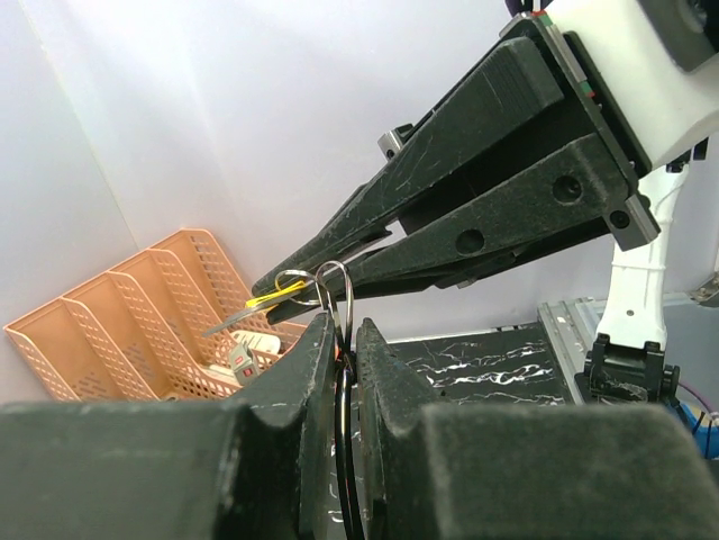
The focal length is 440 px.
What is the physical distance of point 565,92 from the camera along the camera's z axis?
12.4cm

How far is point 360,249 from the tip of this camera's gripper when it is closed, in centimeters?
3.0

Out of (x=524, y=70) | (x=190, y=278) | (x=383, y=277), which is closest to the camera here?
(x=524, y=70)

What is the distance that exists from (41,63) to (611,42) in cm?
87.1

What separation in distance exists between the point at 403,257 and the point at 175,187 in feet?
2.414

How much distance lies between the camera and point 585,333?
0.713 metres

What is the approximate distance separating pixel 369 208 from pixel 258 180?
2.101 feet

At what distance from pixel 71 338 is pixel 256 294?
0.659m

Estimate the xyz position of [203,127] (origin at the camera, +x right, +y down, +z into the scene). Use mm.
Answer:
(-243, -240, 724)

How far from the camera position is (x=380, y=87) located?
647 mm

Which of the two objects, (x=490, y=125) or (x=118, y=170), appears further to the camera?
(x=118, y=170)

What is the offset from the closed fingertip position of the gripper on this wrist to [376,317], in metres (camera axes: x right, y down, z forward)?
(0.052, 0.069, 0.724)

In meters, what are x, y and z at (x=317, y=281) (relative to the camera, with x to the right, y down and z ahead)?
(-0.012, 0.003, 0.156)

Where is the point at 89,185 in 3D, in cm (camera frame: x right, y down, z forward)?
(-46.6, -15.6, 77.6)

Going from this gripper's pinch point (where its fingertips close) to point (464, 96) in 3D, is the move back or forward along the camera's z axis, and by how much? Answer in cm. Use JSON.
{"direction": "back", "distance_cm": 2.0}

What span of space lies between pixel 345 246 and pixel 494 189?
0.052 m

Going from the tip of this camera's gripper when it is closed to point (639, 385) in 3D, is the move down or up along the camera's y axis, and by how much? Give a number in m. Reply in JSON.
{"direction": "down", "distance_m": 0.100}

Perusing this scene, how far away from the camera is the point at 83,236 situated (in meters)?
0.755

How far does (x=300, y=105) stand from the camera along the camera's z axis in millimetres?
678

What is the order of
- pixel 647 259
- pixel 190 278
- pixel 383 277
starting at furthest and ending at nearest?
pixel 190 278, pixel 647 259, pixel 383 277

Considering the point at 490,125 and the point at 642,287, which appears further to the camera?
the point at 642,287

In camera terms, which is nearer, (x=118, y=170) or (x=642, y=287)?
(x=642, y=287)

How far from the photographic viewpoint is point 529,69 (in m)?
0.119

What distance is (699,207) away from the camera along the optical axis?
2.198 feet

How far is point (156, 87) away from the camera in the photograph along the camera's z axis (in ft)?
2.311

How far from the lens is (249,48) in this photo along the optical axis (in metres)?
0.650

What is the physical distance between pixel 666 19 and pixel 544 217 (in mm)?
56
